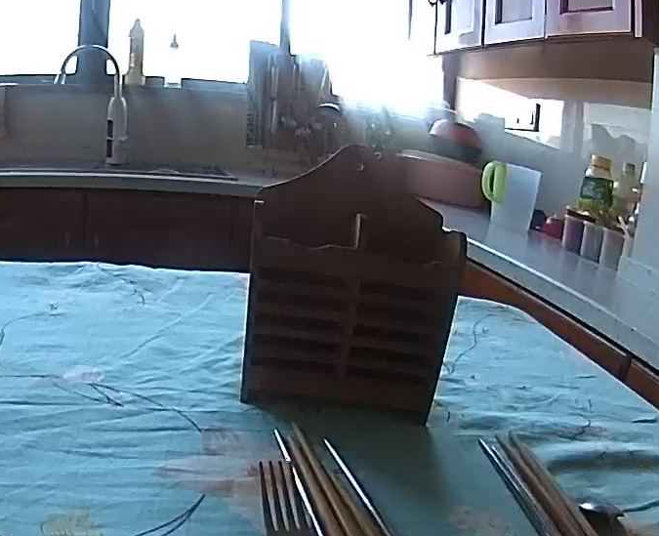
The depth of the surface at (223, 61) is 2.032 m.
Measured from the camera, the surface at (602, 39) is 1.108 m away.
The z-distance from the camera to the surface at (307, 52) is 1.843 m.
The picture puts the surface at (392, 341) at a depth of 0.417 m.
